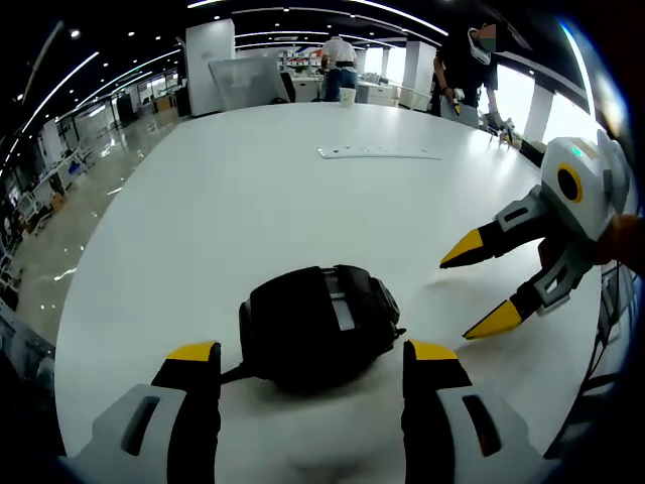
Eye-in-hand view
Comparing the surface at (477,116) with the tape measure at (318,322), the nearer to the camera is the tape measure at (318,322).
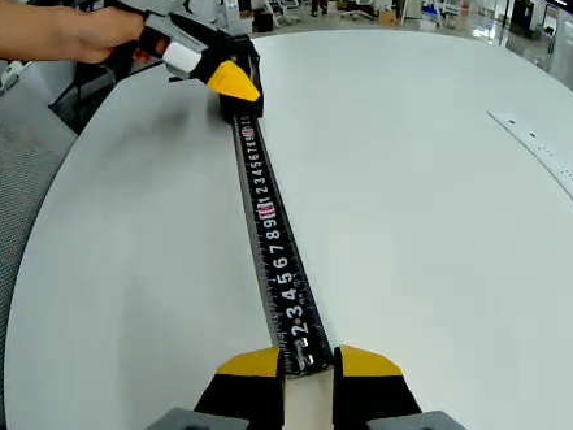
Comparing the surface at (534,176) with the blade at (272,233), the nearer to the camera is the blade at (272,233).
